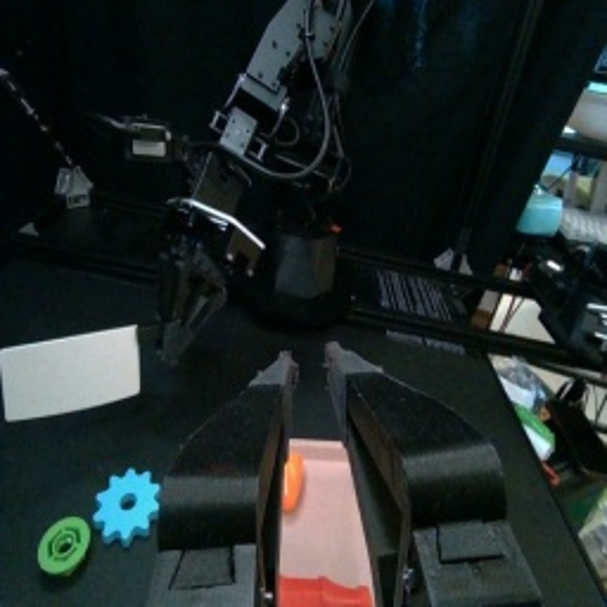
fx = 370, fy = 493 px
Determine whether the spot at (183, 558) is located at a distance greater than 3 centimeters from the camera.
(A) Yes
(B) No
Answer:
(A)
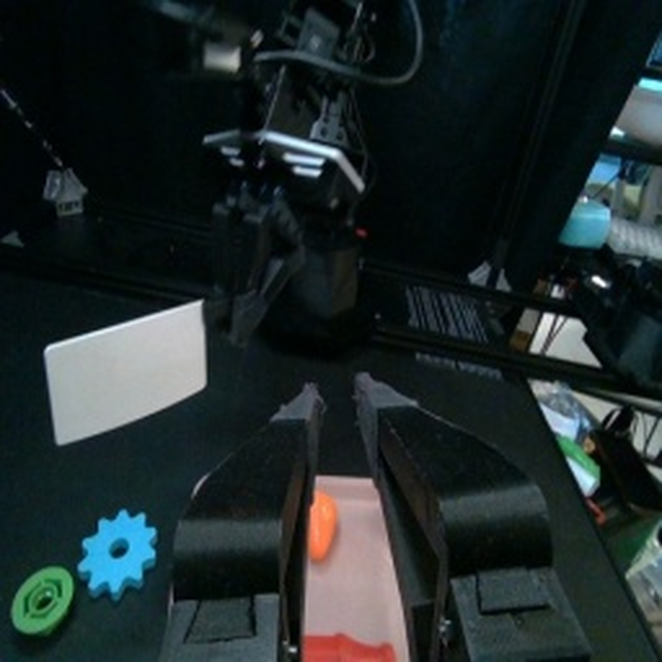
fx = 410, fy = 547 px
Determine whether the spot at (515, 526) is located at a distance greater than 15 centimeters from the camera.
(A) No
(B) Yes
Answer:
(A)
